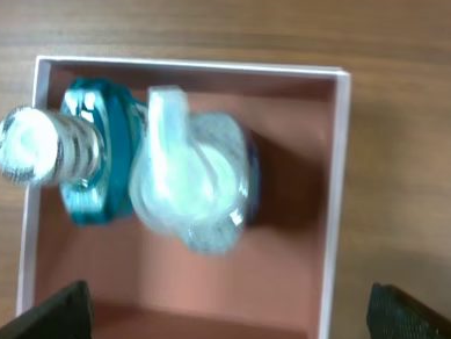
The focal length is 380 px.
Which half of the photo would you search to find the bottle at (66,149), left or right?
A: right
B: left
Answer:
B
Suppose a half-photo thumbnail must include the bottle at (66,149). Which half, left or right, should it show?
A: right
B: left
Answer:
B
